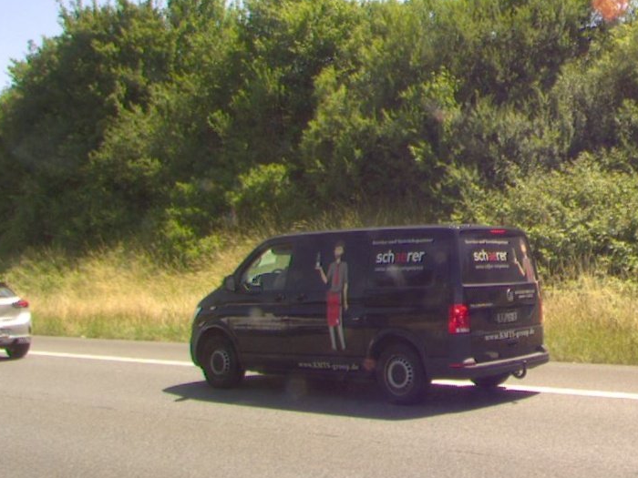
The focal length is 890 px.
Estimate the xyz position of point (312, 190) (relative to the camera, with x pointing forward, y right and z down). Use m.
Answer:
(32.00, -0.14, -1.61)

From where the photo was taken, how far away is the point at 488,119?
2641 cm

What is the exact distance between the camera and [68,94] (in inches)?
1548

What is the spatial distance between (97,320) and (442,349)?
15716 millimetres

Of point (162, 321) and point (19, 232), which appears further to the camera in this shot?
point (19, 232)

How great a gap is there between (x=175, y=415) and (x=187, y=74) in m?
30.6

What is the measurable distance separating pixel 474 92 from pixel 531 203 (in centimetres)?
722

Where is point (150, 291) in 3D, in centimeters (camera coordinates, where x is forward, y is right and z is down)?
(2524, -424, 136)

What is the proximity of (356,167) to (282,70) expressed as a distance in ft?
23.2

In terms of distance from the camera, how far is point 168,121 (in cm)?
3685

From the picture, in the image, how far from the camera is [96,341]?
21136 millimetres

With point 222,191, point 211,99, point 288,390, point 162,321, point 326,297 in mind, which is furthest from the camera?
point 211,99

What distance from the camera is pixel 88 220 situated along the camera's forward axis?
36883 mm

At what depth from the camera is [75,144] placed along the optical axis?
37731 mm

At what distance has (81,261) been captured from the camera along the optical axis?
34651mm

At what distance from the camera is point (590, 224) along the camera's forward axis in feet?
61.3

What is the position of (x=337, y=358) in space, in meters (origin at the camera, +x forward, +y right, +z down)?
(10.52, 0.24, 1.32)

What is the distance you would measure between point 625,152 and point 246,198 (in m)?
13.7

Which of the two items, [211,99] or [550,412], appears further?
[211,99]

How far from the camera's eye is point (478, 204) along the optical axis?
24078 millimetres

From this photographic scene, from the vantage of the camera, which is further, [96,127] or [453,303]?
[96,127]

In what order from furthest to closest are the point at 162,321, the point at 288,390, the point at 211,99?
the point at 211,99 > the point at 162,321 > the point at 288,390

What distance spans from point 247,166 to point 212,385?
21.0 m
